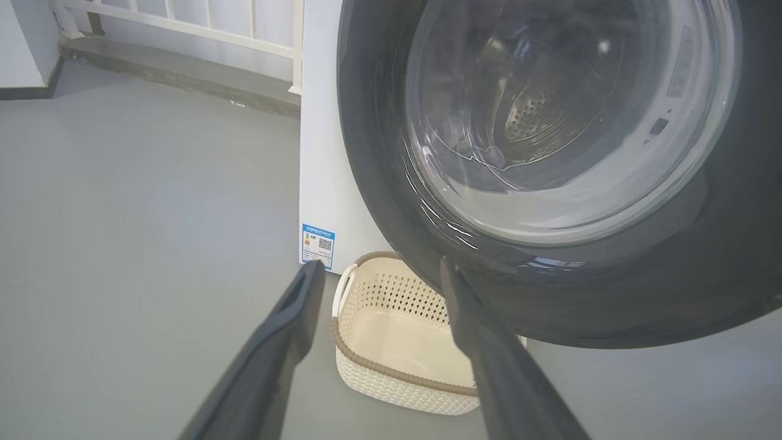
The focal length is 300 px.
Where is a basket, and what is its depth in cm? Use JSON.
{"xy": [391, 385], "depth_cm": 38.7}
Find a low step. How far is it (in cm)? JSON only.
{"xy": [189, 77], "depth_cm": 105.5}
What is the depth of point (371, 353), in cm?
51.5
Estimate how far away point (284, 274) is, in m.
0.594
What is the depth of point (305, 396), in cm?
43.6
